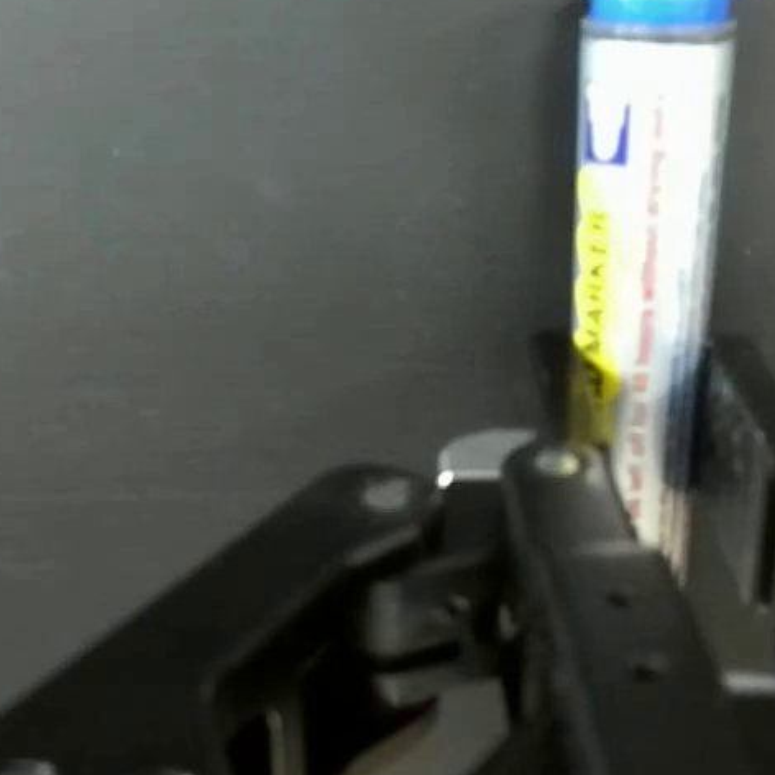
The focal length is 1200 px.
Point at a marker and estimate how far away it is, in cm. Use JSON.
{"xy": [655, 197], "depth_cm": 15.3}
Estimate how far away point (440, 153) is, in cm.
17.0
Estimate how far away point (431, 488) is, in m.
0.123
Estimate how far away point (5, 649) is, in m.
0.194
